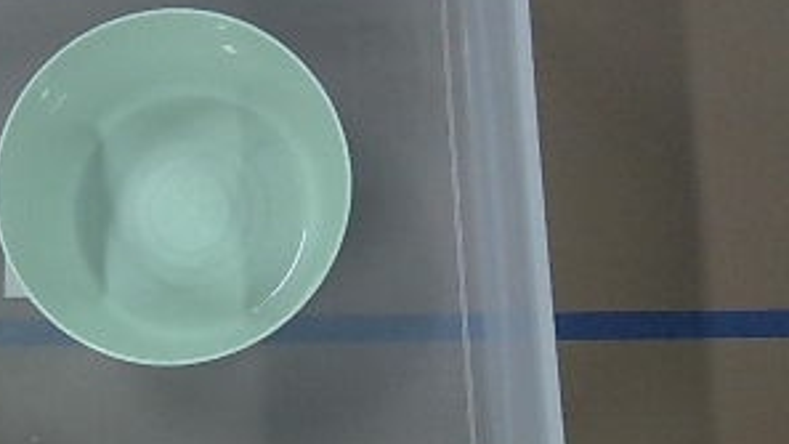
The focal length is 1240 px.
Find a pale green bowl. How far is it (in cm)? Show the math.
Location: (174, 176)
Edge pixels: (171, 9), (171, 362)
Size in pixels = 362 - 9 = 353 px
True size ≈ 11.9 cm
Depth = focal length · true size / size in pixels = 1240 · 11.9 / 353 = 41.8 cm
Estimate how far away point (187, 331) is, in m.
0.448
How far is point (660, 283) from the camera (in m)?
0.442
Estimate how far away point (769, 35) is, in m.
0.448
